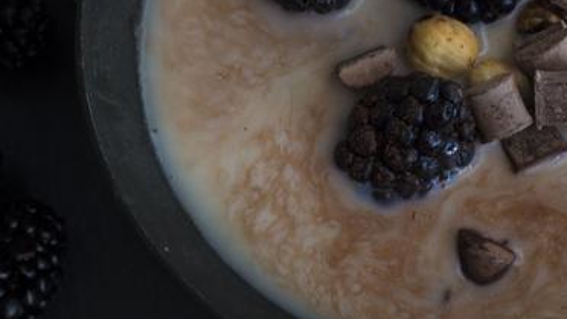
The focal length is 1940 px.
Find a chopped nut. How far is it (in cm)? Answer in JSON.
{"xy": [442, 46], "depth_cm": 36.2}
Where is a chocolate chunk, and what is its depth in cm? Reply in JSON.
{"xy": [549, 51], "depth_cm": 35.9}
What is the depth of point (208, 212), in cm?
36.2
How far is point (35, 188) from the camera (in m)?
0.41
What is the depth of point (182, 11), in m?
0.38
